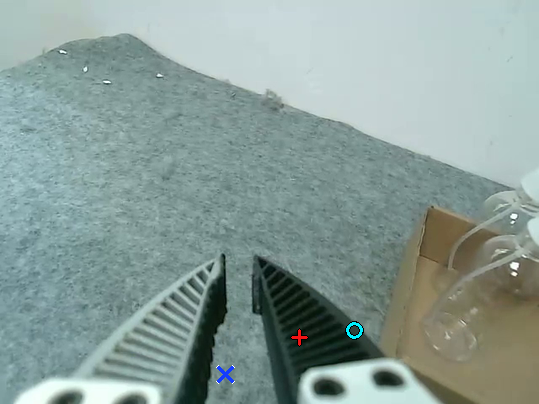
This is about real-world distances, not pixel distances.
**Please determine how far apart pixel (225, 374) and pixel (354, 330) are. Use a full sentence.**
A straight line from pixel (225, 374) to pixel (354, 330) would be 172 mm long.

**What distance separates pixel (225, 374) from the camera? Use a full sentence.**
As far as I can tell, pixel (225, 374) is 239 mm from the camera.

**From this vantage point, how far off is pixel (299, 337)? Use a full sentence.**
Pixel (299, 337) has a depth from the camera of 94 mm.

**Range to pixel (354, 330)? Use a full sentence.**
Relative to the camera, pixel (354, 330) sits at a depth of 92 mm.

